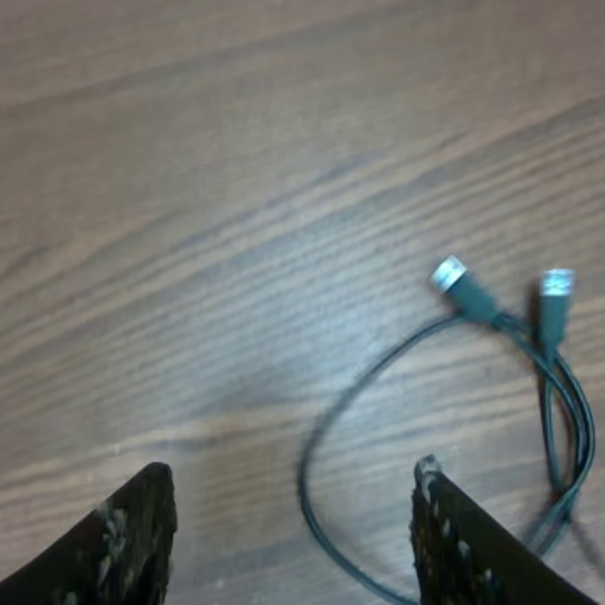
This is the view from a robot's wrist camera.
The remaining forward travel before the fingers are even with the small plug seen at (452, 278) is 21 centimeters.
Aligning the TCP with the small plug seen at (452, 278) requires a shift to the right.
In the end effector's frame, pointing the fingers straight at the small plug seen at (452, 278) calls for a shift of 8 centimeters to the right and 5 centimeters down.
